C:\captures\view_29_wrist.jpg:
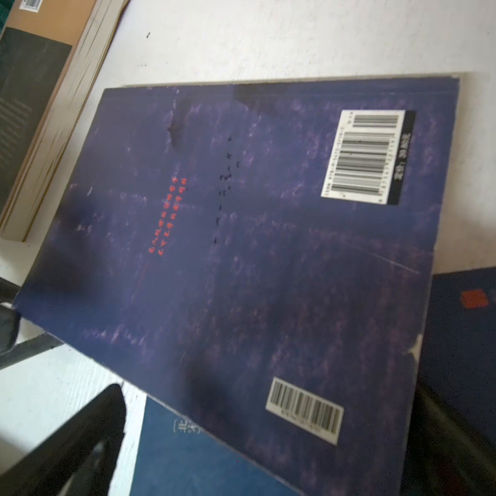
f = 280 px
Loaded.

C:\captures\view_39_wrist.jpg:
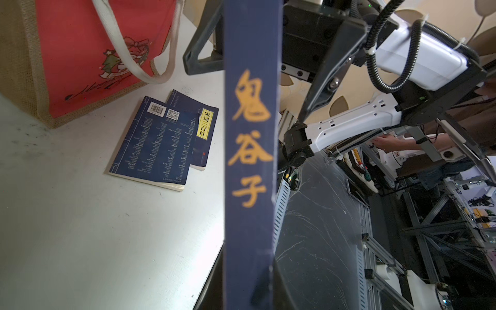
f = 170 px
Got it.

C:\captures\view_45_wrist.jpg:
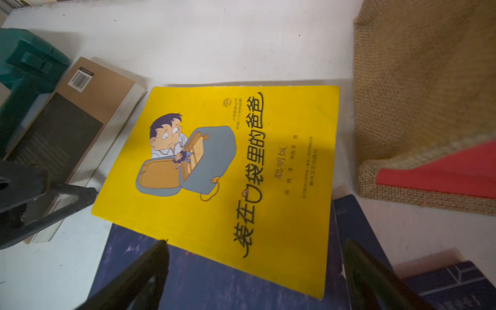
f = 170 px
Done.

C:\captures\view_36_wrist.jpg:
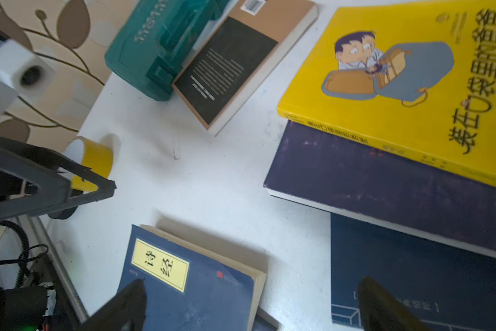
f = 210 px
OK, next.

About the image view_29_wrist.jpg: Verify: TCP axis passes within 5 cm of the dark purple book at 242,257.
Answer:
Yes
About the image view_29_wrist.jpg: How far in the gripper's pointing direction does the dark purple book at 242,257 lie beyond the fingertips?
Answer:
4.2 cm.
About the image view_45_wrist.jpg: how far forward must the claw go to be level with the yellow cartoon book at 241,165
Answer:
The yellow cartoon book at 241,165: 6.8 cm.
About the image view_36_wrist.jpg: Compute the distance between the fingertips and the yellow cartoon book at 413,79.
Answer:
It measures 21.0 cm.
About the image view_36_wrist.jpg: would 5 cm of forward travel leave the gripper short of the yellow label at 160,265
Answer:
Yes
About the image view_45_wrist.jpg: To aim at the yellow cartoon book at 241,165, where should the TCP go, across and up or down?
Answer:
1.0 cm left and 1.0 cm up, then it's aligned.
